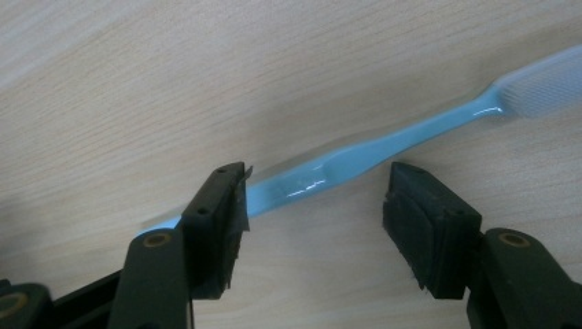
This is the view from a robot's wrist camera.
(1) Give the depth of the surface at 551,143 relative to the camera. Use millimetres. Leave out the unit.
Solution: 97
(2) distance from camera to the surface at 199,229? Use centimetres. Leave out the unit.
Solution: 6.9
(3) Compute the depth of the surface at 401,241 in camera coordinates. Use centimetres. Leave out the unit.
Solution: 8.6
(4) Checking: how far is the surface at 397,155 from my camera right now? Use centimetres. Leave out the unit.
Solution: 10.9
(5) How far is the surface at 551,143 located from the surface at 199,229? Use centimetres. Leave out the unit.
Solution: 11.3
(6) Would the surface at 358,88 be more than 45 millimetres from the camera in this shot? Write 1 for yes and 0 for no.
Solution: 1
